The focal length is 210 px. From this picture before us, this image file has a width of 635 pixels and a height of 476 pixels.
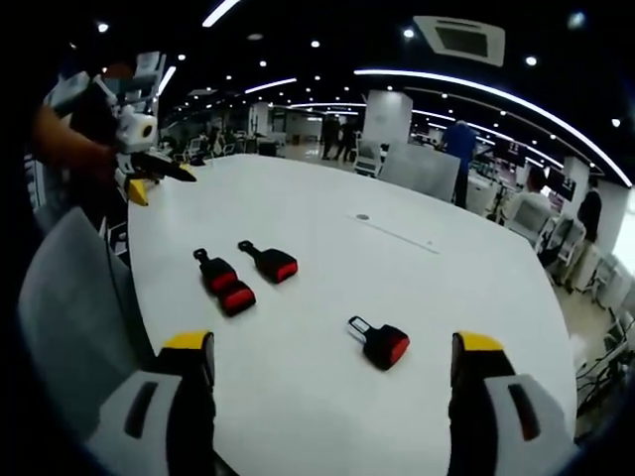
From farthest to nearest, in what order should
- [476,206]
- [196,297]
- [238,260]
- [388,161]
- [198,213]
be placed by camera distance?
[476,206] → [388,161] → [198,213] → [238,260] → [196,297]

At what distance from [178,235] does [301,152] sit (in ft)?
19.267

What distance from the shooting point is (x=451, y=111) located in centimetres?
426.9

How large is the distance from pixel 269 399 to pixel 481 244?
737 mm

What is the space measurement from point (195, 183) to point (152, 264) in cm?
67.0

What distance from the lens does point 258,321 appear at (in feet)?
0.891

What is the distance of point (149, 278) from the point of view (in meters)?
0.299

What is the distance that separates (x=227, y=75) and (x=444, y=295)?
22.231 feet

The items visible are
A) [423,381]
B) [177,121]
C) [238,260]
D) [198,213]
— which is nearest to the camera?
[423,381]

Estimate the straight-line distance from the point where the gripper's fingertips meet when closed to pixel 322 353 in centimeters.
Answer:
13.9

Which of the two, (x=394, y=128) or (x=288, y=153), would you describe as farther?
(x=288, y=153)

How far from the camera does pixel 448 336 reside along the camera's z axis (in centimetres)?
26.5

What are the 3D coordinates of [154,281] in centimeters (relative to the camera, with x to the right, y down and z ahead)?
(-32.3, 7.0, 29.5)

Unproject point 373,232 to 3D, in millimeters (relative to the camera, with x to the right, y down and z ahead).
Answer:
(131, -31, 554)

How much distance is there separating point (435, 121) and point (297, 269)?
21.650 feet

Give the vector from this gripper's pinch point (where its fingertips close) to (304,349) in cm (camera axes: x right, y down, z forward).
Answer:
(-3.1, 7.3, 11.8)

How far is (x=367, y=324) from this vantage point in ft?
0.920

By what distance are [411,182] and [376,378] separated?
3.664 ft

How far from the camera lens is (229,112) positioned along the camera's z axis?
16.986 ft

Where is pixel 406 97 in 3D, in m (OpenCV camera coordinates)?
(2.185, -3.935, 4.324)

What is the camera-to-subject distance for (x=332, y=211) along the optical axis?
0.651 metres

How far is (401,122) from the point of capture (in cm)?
460.4

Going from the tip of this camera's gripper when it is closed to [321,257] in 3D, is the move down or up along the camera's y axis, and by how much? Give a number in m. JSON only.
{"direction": "up", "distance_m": 0.035}

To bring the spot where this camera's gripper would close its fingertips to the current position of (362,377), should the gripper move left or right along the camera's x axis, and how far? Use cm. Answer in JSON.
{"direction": "right", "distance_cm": 4.1}

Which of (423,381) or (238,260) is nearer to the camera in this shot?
(423,381)

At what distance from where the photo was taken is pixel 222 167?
1226 mm
